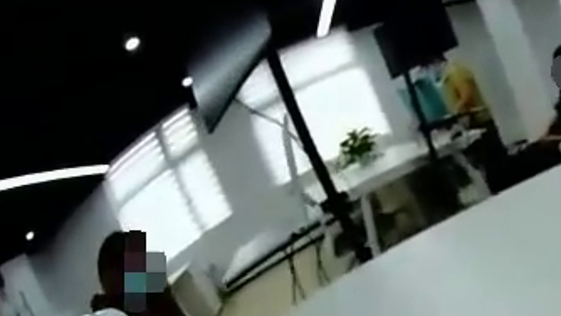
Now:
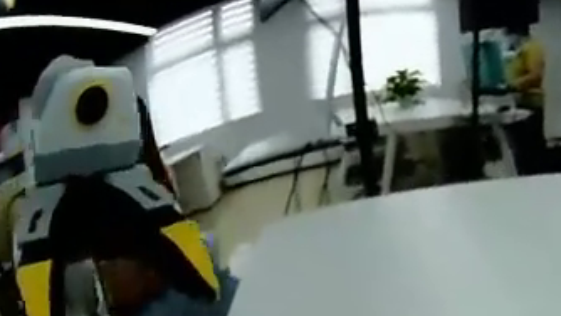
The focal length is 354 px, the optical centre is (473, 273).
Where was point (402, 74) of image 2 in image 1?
[352, 135]
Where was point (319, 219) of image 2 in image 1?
[326, 297]
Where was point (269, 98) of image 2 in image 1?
[237, 197]
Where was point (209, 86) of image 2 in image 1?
[176, 203]
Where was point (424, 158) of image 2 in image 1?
[400, 207]
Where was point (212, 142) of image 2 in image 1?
[197, 255]
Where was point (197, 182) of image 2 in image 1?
[197, 299]
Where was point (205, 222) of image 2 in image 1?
out of view
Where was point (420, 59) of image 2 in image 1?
[364, 115]
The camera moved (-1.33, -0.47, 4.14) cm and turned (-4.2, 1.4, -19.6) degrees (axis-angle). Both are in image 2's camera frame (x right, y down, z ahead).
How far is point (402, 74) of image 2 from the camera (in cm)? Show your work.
Same point in image 1: (352, 135)
Lens distortion: too large to triangulate
Estimated depth ≈ 258.7 cm
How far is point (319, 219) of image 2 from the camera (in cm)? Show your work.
Same point in image 1: (326, 297)
Lens distortion: too large to triangulate
Estimated depth ≈ 56.9 cm
